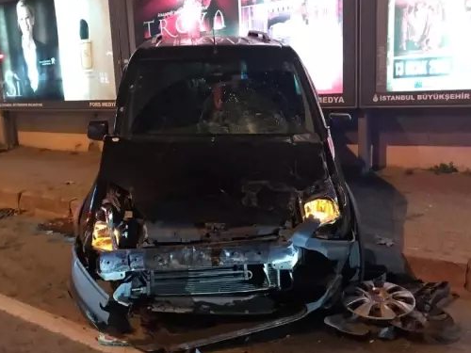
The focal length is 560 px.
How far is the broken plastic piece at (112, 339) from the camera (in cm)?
389.3
